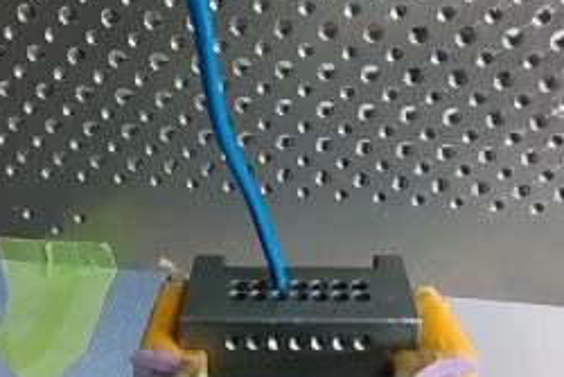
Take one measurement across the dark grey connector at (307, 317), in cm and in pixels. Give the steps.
Actual size ≈ 4.2 cm
Edges: (179, 317), (418, 317)
Apparent size = 418 − 179 = 239 px
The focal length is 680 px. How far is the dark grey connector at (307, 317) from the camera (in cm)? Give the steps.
Distance from the camera = focal length × actual size ÷ apparent size = 680 × 4.2 ÷ 239 = 11.9 cm
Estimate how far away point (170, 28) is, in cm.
30.8
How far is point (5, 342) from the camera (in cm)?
38.9
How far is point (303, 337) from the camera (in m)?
0.121
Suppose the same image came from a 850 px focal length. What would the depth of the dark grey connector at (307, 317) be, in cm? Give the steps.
Distance from the camera = focal length × actual size ÷ apparent size = 850 × 4.2 ÷ 239 = 14.9 cm
